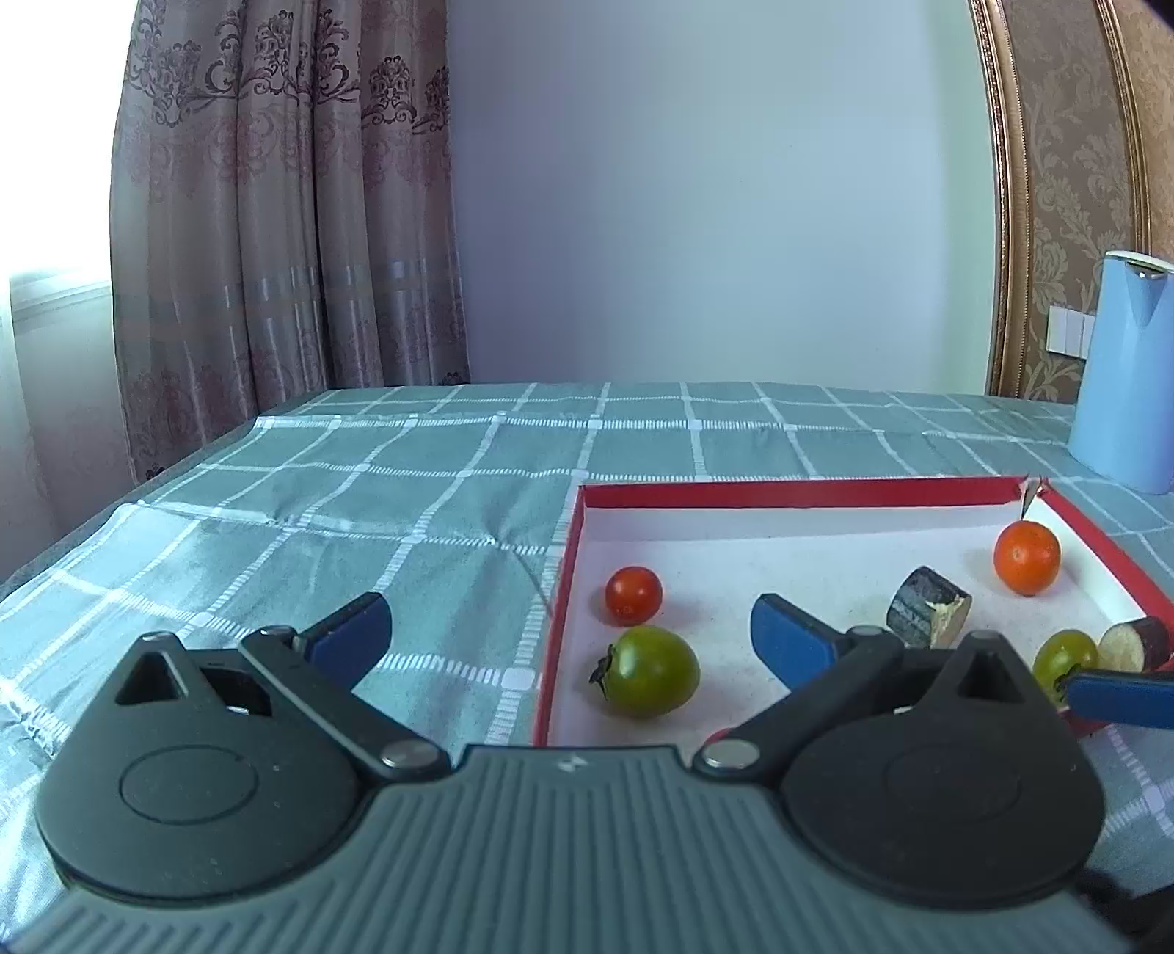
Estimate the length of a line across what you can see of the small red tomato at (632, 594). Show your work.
Real size ≈ 2.6 cm
Edge pixels: (607, 607), (659, 582)
Apparent size = √((659 - 607)² + (607 - 582)²) = 58 px
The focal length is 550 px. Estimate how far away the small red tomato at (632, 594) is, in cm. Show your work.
Depth = focal length · real size / apparent size = 550 · 2.6 / 58 = 24.7 cm
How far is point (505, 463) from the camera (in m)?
0.430
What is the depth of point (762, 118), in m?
0.915
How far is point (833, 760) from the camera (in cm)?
5.5
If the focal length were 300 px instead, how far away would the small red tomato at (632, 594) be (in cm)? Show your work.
Depth = focal length · real size / apparent size = 300 · 2.6 / 58 = 13.4 cm
